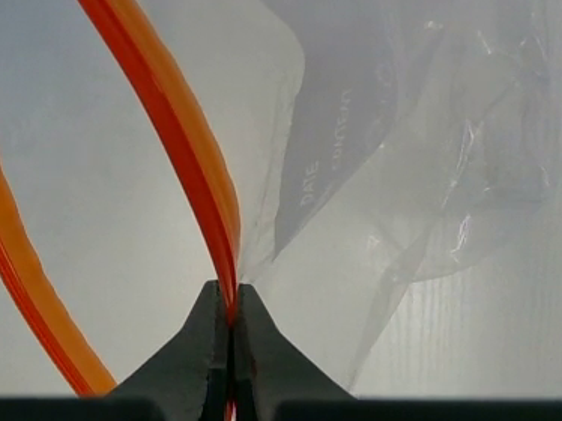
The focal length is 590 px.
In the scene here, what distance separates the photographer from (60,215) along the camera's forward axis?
384 mm

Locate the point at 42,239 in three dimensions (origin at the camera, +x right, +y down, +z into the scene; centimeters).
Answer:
(-16.3, 2.0, 39.0)

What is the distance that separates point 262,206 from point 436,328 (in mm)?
128

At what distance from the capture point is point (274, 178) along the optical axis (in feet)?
1.157

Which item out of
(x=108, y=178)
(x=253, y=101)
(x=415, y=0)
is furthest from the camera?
(x=108, y=178)

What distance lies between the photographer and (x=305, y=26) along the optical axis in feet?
1.076

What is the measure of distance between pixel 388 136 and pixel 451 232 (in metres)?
0.066

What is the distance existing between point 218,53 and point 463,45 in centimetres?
13.4

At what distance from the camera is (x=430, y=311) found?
35.7 centimetres

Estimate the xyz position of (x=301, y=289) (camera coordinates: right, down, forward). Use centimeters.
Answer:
(1.2, 4.9, 36.8)

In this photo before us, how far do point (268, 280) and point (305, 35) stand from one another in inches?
5.83

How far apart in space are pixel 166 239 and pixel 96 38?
0.131 metres

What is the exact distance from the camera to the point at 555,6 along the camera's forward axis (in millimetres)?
306

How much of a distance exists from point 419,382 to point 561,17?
22.1 centimetres

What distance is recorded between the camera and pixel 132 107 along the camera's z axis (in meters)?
0.356

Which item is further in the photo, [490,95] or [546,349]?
[546,349]

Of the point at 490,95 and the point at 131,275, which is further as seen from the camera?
the point at 131,275

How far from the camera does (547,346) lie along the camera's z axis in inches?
13.81

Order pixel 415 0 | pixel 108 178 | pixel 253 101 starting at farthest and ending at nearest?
1. pixel 108 178
2. pixel 253 101
3. pixel 415 0

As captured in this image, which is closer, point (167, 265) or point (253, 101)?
point (253, 101)

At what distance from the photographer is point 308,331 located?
0.374m

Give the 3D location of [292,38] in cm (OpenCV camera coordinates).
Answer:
(0.6, -9.6, 33.0)

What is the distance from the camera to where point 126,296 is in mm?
390
